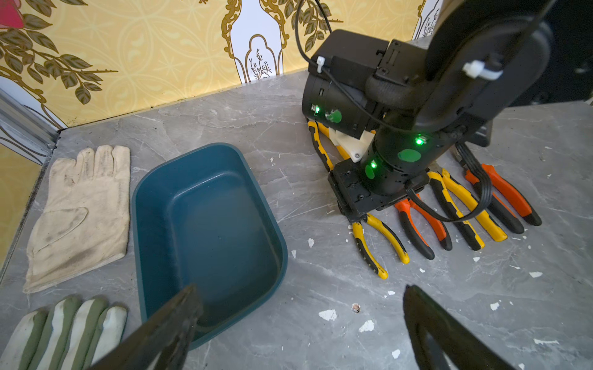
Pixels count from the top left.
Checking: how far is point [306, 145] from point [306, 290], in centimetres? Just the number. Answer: 24.8
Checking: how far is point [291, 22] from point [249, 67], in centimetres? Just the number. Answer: 14.8
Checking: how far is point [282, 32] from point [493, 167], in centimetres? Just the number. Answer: 52.0
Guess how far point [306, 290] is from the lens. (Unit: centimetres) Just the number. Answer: 27.9
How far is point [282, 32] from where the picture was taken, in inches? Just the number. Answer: 20.4
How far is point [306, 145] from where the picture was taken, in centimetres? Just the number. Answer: 41.8
